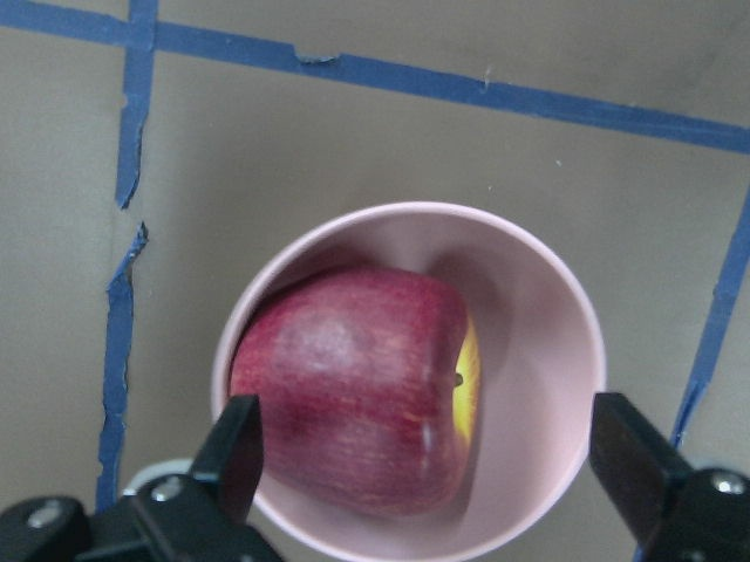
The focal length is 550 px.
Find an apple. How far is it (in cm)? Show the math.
Position in the image: (358, 360)
Opposite edges: (338, 503), (370, 265)
Apparent span = √((370 − 338)² + (503 − 265)²) = 240 px
Real span ≈ 7.7 cm
Depth = focal length × real span ÷ apparent span = 550 × 7.7 ÷ 240 = 17.6 cm
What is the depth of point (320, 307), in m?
0.172
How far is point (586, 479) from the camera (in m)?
0.243
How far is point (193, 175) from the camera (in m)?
0.206
